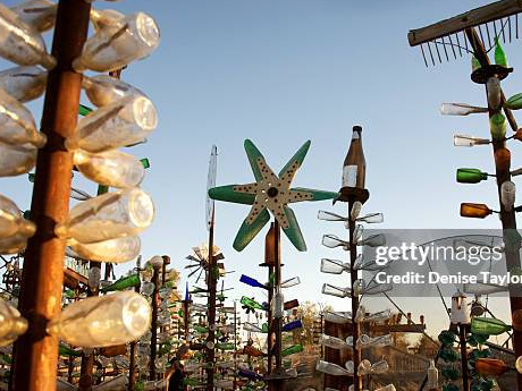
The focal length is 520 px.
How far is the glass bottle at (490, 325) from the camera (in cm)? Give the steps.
Endpoints: (470, 325), (511, 329)
Actual span ≈ 32.6 cm
Span in pixels = sqrt((511 - 470)^2 + (329 - 325)^2) = 41 px
Distance from the camera = focal length * actual span / span in pixels = 520 * 32.6 / 41 = 413.5 cm
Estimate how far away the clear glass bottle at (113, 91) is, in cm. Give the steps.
Endpoints: (90, 102), (139, 89)
Actual span ≈ 14.7 cm
Span in pixels = sqrt((139 - 90)^2 + (102 - 89)^2) = 51 px
Distance from the camera = focal length * actual span / span in pixels = 520 * 14.7 / 51 = 149.9 cm
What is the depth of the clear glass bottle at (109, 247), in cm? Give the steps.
Endpoints: (71, 250), (141, 244)
Actual span ≈ 19.7 cm
Span in pixels = sqrt((141 - 71)^2 + (250 - 244)^2) = 70 px
Distance from the camera = focal length * actual span / span in pixels = 520 * 19.7 / 70 = 146.3 cm
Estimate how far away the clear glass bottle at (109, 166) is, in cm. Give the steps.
Endpoints: (76, 168), (145, 168)
Actual span ≈ 19.4 cm
Span in pixels = 145 - 76 = 69 px
Distance from the camera = focal length * actual span / span in pixels = 520 * 19.4 / 69 = 146.2 cm
